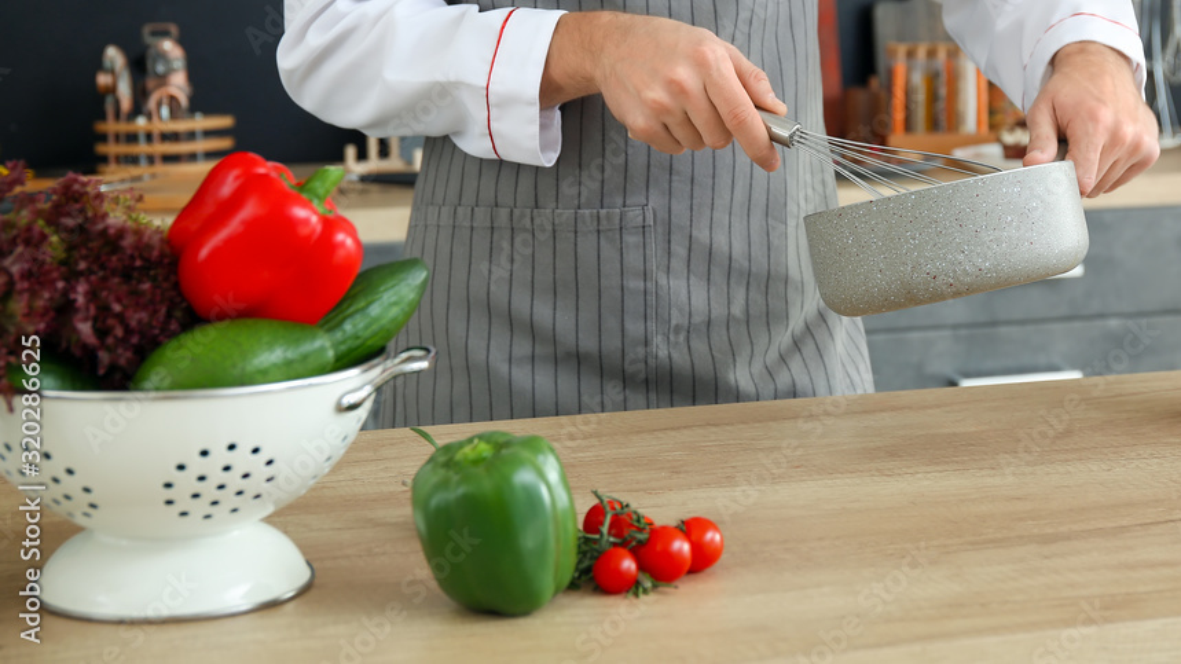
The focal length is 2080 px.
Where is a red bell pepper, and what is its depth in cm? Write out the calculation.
Pixel: (264, 242)
Opposite edges: (168, 231), (362, 253)
Size in pixels = sqrt((362 - 168)^2 + (253 - 231)^2) = 195 px
True size ≈ 10.1 cm
Depth = focal length * true size / size in pixels = 2080 * 10.1 / 195 = 107.7 cm
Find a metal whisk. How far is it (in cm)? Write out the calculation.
Pixel: (869, 160)
Opposite edges: (770, 135), (998, 171)
Size in pixels = sqrt((998 - 770)^2 + (171 - 135)^2) = 231 px
True size ≈ 16.1 cm
Depth = focal length * true size / size in pixels = 2080 * 16.1 / 231 = 145.0 cm
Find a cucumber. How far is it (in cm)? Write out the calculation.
Pixel: (235, 356)
Opposite edges: (134, 374), (329, 344)
Size in pixels = sqrt((329 - 134)^2 + (374 - 344)^2) = 197 px
True size ≈ 10.0 cm
Depth = focal length * true size / size in pixels = 2080 * 10.0 / 197 = 105.6 cm
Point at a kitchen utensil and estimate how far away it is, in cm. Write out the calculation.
Pixel: (934, 224)
Opposite edges: (804, 219), (1088, 233)
Size in pixels = sqrt((1088 - 804)^2 + (233 - 219)^2) = 284 px
True size ≈ 17.1 cm
Depth = focal length * true size / size in pixels = 2080 * 17.1 / 284 = 125.2 cm
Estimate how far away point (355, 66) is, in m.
1.54
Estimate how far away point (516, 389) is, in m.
1.60
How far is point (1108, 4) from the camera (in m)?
1.60
